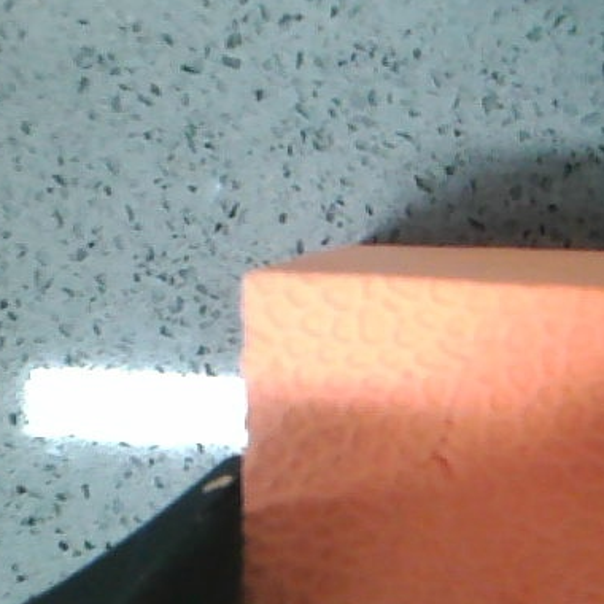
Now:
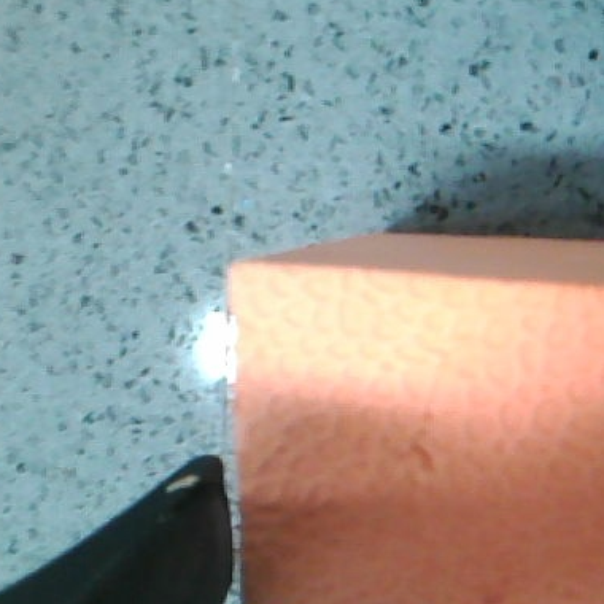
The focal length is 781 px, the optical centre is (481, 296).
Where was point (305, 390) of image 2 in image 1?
moved
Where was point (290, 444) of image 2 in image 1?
moved
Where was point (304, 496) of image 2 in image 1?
moved
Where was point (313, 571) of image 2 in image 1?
moved
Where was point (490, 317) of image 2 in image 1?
moved
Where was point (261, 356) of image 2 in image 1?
moved
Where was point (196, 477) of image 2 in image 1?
on the gripper
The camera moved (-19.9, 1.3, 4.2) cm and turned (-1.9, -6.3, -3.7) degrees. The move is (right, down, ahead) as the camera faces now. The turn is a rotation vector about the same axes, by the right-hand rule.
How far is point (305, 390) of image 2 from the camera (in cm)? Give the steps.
Same point in image 1: it moved, so can't triangulate
Depth by eye ≈ 9.5 cm
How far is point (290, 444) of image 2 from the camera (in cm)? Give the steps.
Same point in image 1: it moved, so can't triangulate
Depth by eye ≈ 9.7 cm
